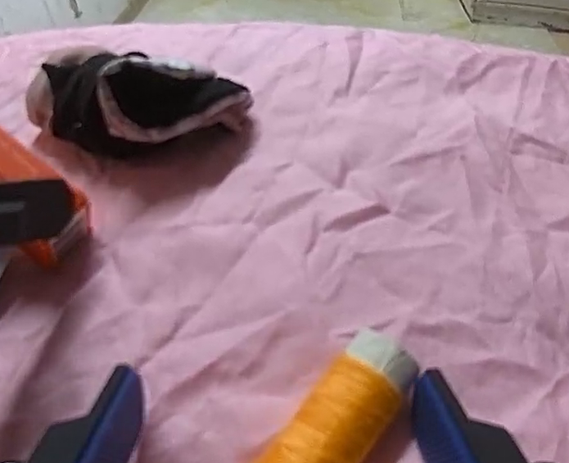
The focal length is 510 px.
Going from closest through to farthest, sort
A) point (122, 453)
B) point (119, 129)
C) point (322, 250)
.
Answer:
point (122, 453)
point (322, 250)
point (119, 129)

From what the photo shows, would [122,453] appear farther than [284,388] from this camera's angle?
No

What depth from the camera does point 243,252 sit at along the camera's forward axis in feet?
0.513

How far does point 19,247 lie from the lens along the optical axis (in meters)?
0.169

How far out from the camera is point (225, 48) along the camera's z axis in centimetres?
24.1

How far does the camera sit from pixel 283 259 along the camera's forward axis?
15.3 cm

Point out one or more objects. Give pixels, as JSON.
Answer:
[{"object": "orange thread spool", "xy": [322, 442]}]

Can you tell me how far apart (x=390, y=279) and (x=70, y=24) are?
6.175ft

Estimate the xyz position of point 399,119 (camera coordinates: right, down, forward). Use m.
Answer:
(0.044, -0.044, 0.190)

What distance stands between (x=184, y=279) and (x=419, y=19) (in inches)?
76.48

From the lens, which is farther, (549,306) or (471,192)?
(471,192)

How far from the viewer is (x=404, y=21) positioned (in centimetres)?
179.5

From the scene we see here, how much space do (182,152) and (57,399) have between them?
0.345ft

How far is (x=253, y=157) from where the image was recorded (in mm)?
186

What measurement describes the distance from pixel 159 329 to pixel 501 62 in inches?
7.29

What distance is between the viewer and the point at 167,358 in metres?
0.134

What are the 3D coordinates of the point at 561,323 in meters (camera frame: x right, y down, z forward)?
(0.078, 0.025, 0.126)

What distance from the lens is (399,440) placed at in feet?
0.363
